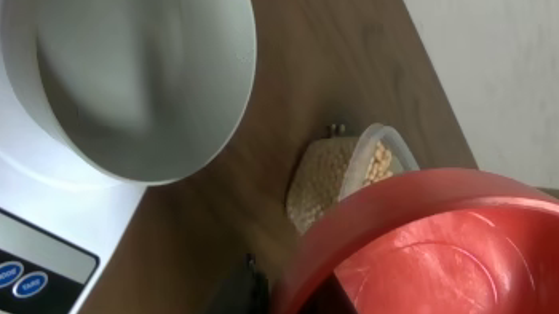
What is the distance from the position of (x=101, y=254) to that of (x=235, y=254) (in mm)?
139

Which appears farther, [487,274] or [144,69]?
[144,69]

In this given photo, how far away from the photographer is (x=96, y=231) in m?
0.274

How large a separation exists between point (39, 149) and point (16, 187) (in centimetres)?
2.5

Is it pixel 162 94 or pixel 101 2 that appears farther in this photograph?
pixel 162 94

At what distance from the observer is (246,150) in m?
0.400

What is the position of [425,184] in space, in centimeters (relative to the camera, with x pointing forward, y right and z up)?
(9.3, 2.6, -0.5)

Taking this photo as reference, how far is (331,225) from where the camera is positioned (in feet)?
0.303

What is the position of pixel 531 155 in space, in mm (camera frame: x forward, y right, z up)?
(832, 406, 3)

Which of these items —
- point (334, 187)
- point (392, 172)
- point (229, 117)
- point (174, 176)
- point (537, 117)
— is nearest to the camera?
point (174, 176)

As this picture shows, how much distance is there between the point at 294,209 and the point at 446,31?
0.335 m

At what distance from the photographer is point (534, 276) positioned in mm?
122

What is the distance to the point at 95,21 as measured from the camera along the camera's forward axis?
23.5 cm

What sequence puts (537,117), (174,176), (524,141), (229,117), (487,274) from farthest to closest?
(524,141)
(537,117)
(229,117)
(174,176)
(487,274)

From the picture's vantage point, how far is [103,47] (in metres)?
0.242

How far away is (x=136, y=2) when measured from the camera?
25.1 centimetres

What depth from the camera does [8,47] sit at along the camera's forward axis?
19.9 cm

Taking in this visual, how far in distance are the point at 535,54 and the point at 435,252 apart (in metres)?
0.583

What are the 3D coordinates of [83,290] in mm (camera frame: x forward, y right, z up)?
(276, -101, -69)

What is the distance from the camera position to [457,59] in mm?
672

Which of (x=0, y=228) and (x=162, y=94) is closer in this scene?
(x=0, y=228)

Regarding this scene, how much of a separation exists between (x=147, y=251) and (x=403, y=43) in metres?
0.416

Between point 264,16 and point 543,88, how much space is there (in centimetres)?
44.7
